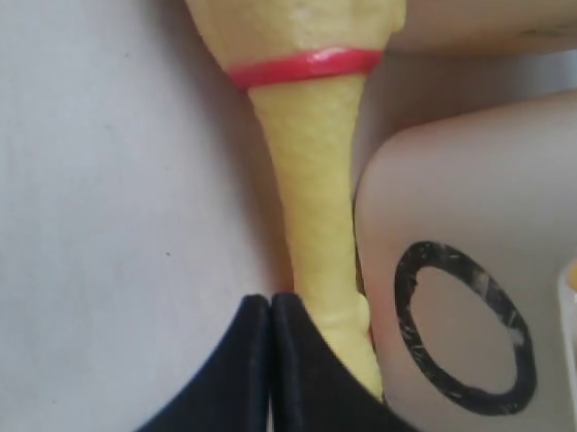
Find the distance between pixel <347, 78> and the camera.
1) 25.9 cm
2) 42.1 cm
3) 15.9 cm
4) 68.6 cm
3
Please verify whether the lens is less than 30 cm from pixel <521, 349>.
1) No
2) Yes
2
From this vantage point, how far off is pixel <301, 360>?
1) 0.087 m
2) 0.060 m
1
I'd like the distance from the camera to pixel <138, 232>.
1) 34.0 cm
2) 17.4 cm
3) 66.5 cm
2
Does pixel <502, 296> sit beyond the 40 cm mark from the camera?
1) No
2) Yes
1
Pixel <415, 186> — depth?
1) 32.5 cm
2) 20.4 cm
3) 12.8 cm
2
